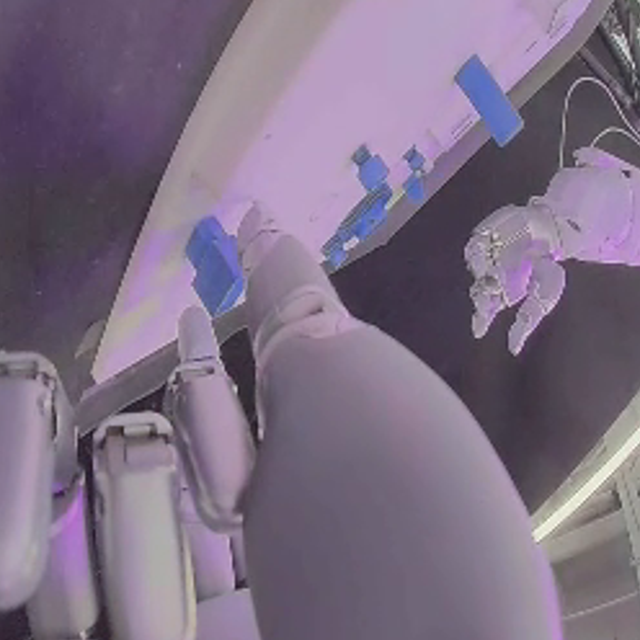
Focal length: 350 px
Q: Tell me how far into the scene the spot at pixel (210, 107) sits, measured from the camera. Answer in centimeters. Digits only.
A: 8.4
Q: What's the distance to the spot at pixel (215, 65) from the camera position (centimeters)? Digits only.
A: 7.8
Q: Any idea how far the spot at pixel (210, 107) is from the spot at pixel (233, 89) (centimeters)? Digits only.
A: 0.8
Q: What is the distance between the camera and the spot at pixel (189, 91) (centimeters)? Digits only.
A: 7.8
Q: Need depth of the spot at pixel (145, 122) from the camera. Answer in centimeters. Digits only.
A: 7.4
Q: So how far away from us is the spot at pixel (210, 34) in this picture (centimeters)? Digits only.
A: 6.9
